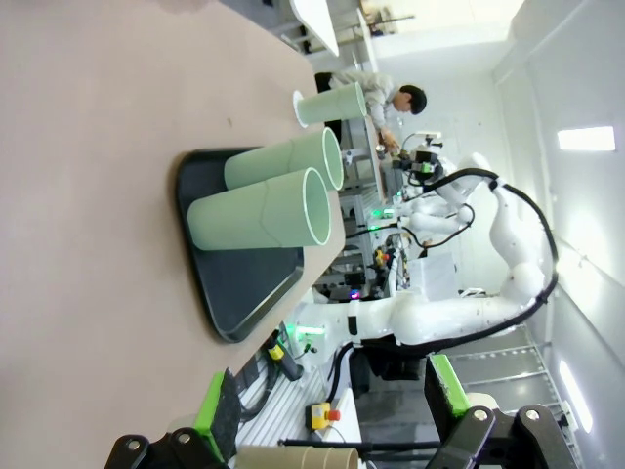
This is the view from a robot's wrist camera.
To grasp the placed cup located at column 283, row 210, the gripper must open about 2.8 inches.
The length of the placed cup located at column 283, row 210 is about 6.7 inches.
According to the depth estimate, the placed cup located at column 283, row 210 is 14.0 inches from the camera.
